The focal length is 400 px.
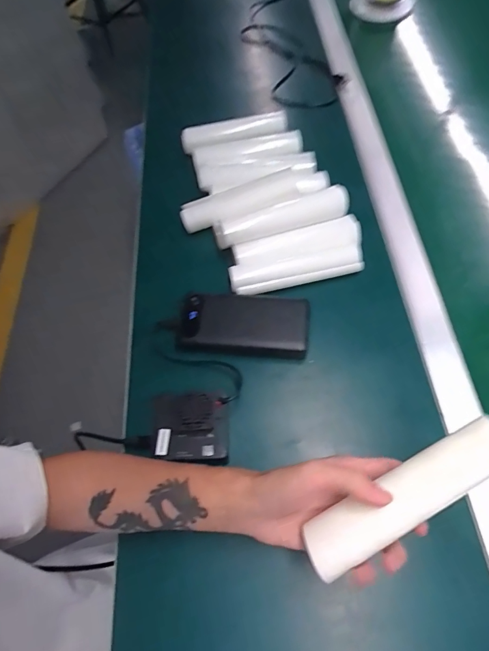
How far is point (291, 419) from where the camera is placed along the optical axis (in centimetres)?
44.8

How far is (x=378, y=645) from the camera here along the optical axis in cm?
33.8

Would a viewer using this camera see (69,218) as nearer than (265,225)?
No

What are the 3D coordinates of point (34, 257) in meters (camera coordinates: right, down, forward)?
(-0.619, -0.200, 1.167)

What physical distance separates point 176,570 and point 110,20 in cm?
182.6

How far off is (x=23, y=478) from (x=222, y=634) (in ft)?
0.708

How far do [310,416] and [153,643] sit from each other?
9.92 inches

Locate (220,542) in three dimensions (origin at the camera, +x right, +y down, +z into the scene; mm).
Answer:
(-23, 207, 377)

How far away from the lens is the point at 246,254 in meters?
0.513

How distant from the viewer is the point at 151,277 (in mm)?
582

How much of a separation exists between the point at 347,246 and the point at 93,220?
2.983ft

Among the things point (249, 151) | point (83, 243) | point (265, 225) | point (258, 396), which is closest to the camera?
point (258, 396)

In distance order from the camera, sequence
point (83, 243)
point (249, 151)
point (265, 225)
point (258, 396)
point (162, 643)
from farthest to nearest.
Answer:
point (83, 243), point (249, 151), point (265, 225), point (258, 396), point (162, 643)

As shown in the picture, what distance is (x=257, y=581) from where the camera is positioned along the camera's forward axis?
36.1 cm

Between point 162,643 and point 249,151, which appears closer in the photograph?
point 162,643

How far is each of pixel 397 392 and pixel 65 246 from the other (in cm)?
104.1

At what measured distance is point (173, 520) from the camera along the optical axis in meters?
0.344

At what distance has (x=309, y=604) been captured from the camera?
1.139 ft

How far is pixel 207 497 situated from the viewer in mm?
335

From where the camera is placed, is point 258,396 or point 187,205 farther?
point 187,205

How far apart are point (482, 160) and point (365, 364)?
1.645 metres

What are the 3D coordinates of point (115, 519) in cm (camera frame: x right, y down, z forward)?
(-11.5, 17.4, 35.4)

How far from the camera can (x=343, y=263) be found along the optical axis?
49.6cm
